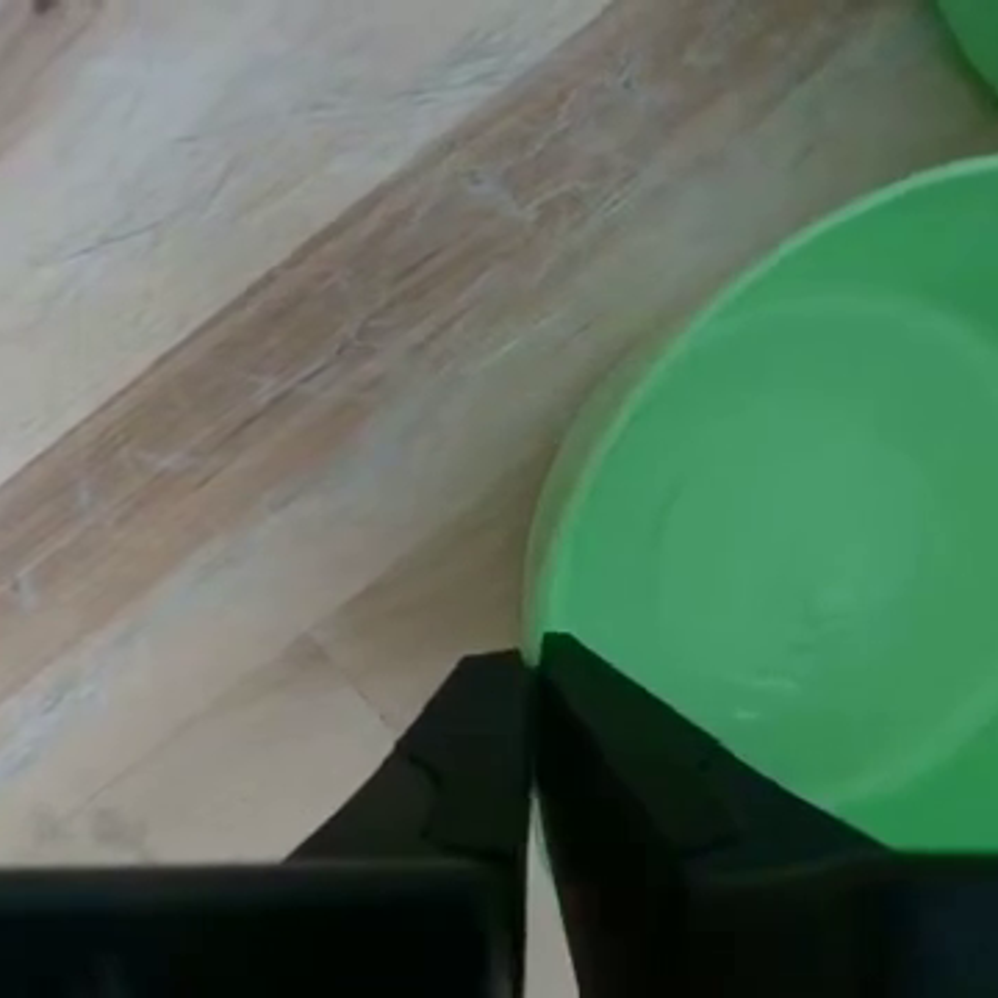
fingertips to the top bowl at column 927, row 517 along approach axis: 1.5 in
the top bowl at column 927, row 517 sideways correction: 2.7 in right
up-down alignment to the top bowl at column 927, row 517, tool frame: 0.2 in up
